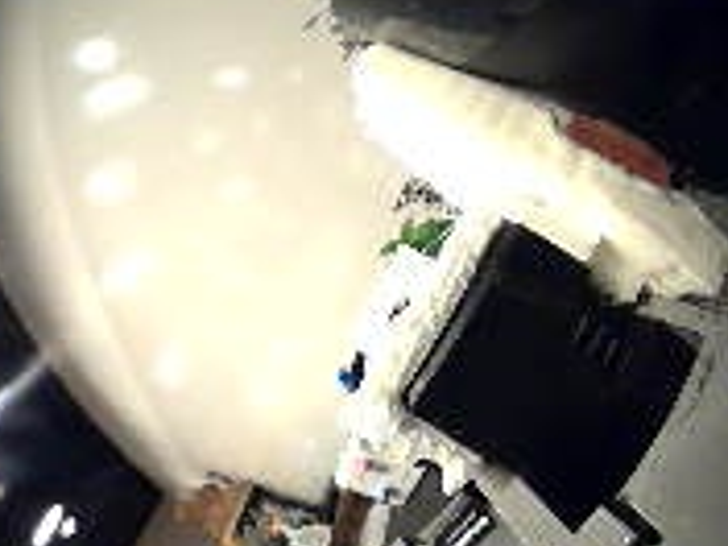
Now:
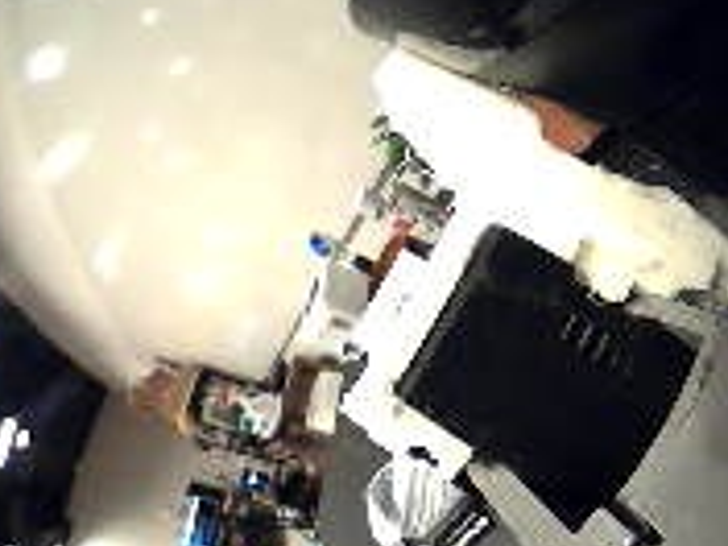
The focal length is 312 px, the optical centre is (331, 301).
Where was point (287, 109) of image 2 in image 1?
[309, 239]
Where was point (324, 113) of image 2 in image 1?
[346, 240]
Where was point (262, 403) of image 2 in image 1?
[311, 534]
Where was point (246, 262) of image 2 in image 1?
[288, 389]
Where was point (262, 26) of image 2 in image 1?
[273, 157]
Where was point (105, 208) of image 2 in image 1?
[154, 330]
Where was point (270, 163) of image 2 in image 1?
[301, 293]
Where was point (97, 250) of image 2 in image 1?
[149, 367]
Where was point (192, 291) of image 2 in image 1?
[239, 414]
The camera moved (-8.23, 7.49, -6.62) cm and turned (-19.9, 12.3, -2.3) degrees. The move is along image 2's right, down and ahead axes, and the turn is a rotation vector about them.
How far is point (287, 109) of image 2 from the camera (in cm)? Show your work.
In image 1: (309, 239)
Lens distortion: too large to triangulate
Estimated depth ~ 68.7 cm
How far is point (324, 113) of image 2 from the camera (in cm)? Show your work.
In image 1: (346, 240)
Lens distortion: too large to triangulate
Estimated depth ~ 68.2 cm
